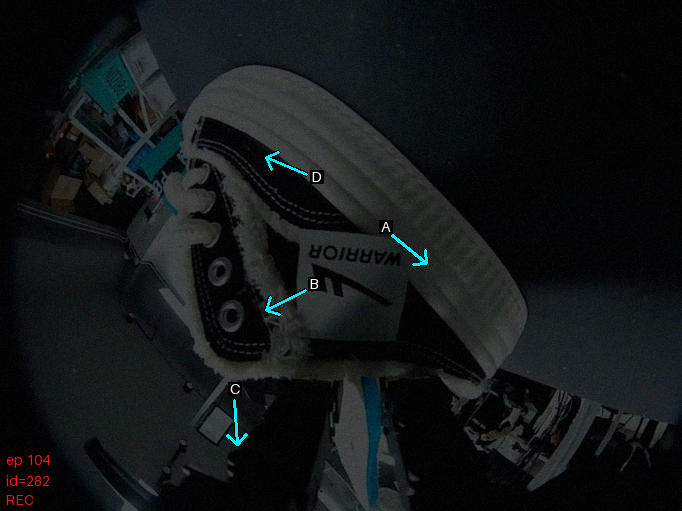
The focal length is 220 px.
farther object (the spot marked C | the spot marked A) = The spot marked C
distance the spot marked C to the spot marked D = 3659mm
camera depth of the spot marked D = 72mm
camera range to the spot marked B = 72mm
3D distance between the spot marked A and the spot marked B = 56mm
